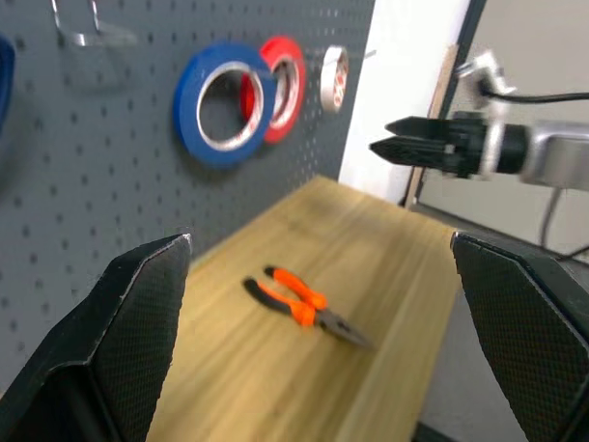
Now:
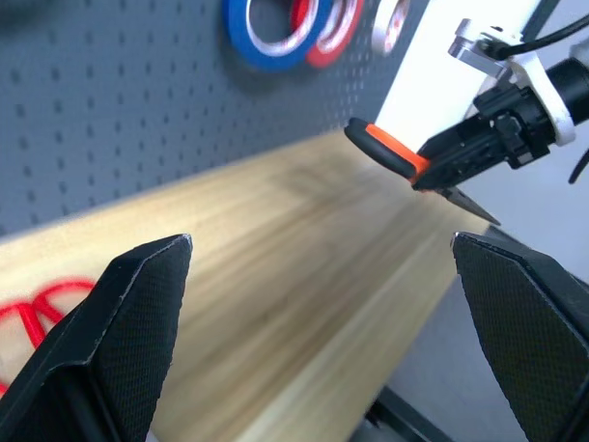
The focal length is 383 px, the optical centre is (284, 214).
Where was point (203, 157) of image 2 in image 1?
hidden
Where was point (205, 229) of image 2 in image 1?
[199, 329]
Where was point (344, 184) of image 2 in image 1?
[324, 243]
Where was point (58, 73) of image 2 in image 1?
[29, 230]
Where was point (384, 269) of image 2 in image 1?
[381, 325]
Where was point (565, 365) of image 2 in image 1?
on the gripper
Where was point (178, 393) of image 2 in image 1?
out of view
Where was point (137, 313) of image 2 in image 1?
on the gripper
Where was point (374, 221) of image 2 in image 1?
[361, 274]
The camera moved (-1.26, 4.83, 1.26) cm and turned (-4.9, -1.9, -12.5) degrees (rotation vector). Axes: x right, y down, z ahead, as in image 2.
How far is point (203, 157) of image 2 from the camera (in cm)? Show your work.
Same point in image 1: hidden, so can't triangulate
Depth ≈ 46.9 cm
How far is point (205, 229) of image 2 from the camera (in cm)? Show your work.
Same point in image 1: (199, 329)
Lens distortion: small
With the camera's turn undone = (199, 329) rotated by (4.9, 1.9, 12.5) degrees = (195, 275)
Disparity in y = 275 − 229 = 46 px
Pixels from centre = 275 − 214 = 61 px
Depth = (focal length × move down − pixels from centre × move ahead) / disparity = (383 × 4.83 − 61 × 1.26) / 46 = (1849.89 − 76.86) / 46 = 1773.03 / 46 = 38.5 cm
